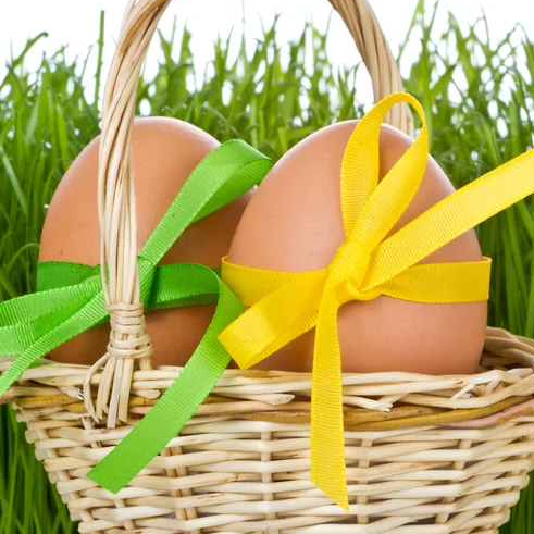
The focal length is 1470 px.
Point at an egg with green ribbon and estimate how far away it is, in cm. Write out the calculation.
Position in the image: (152, 202)
Opposite edges: (91, 363), (157, 118)
Span in pixels = sqrt((157 - 91)**2 + (363 - 118)**2) = 254 px
Physical span ~ 4.7 cm
Depth = focal length * physical span / span in pixels = 1470 * 4.7 / 254 = 27.2 cm
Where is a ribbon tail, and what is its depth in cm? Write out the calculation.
Position in the image: (172, 402)
Opposite edges: (109, 489), (241, 305)
Span in pixels = sqrt((241 - 109)**2 + (489 - 305)**2) = 226 px
Physical span ~ 3.6 cm
Depth = focal length * physical span / span in pixels = 1470 * 3.6 / 226 = 23.4 cm
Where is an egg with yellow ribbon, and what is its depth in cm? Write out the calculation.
Position in the image: (315, 239)
Opposite edges: (276, 163), (457, 372)
Span in pixels = sqrt((457 - 276)**2 + (372 - 163)**2) = 276 px
Physical span ~ 4.7 cm
Depth = focal length * physical span / span in pixels = 1470 * 4.7 / 276 = 25.0 cm
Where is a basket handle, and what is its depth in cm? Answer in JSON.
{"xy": [124, 119], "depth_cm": 24.0}
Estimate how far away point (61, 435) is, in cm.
25.4
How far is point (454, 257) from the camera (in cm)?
25.2
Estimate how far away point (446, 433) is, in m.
0.241
